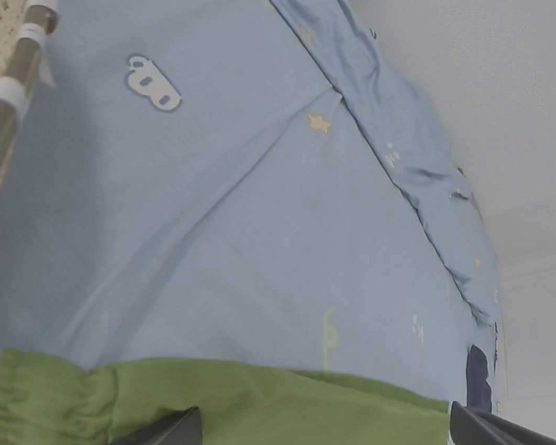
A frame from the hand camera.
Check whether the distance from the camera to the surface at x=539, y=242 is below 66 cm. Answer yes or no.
no
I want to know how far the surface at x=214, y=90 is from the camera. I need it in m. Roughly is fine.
about 0.22 m
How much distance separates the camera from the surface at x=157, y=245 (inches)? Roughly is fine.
about 6 in
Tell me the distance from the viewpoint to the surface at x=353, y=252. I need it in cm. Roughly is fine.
about 28 cm
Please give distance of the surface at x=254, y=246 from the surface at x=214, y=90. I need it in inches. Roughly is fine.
about 5 in
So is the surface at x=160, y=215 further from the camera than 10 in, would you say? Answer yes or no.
no
